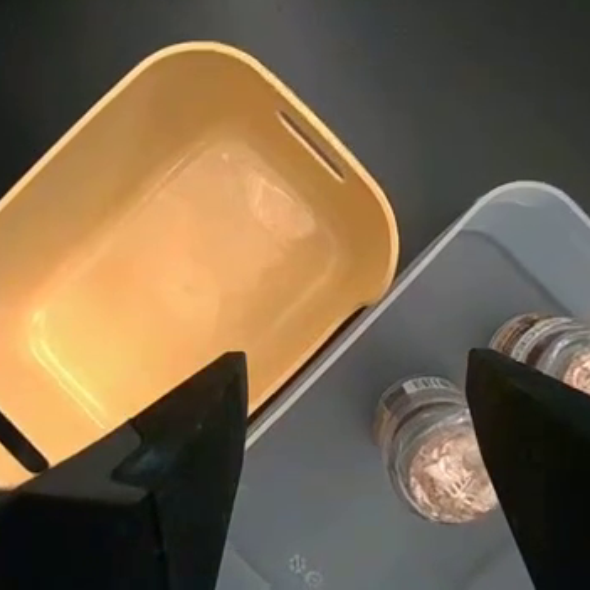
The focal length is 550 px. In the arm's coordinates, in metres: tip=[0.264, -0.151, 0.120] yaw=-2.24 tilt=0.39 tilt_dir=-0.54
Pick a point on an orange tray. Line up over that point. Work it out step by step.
Orange tray: pixel (150, 273)
Spot straight below the gripper: (346, 355)
Gap right in the picture ≈ -0.081 m
Gap up in the picture ≈ 0.029 m
Picture right, in the arm's axes = (cos(yaw), sin(yaw)) = (cos(-2.24), sin(-2.24)) = (-0.620, -0.784)
Picture up, in the arm's axes = (-sin(yaw), cos(yaw)) = (0.784, -0.620)
Move = gap right × picture right + gap up × picture up = -0.081 × (-0.620, -0.784) + 0.029 × (0.784, -0.620) = (0.073, 0.046) m
New position = tip + move = (0.264, -0.151) + (0.073, 0.046) = (0.337, -0.105) m
Distance to move = √(0.073² + 0.046²) = 0.086 m
Lined up already (within 0.02 m)? 0.086 ≥ 0.02, so no
